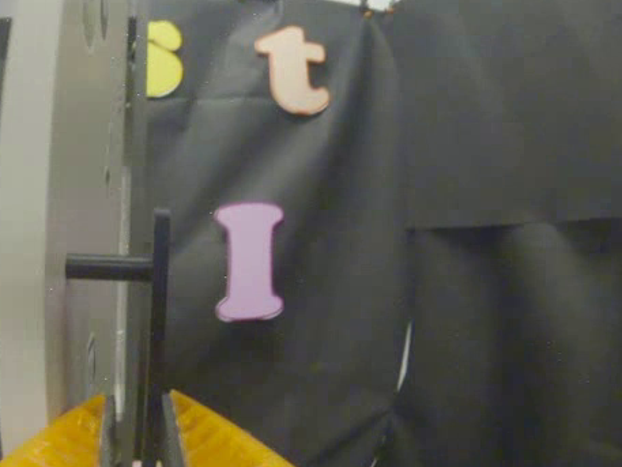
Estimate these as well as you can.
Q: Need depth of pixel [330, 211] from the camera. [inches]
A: Looks like 44.5 inches.
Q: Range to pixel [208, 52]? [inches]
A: Maybe 40.2 inches.
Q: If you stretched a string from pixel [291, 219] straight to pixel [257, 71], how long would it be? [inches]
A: Somewhere around 17.0 inches.
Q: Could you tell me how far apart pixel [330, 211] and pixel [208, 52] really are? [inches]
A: The distance is about 21.4 inches.
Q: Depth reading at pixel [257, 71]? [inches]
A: About 41.9 inches from the camera.
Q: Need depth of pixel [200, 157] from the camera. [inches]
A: Roughly 39.8 inches.
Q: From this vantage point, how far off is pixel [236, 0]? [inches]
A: 42.0 inches, roughly.
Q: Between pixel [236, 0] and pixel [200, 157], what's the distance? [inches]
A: Straight line: 21.0 inches.
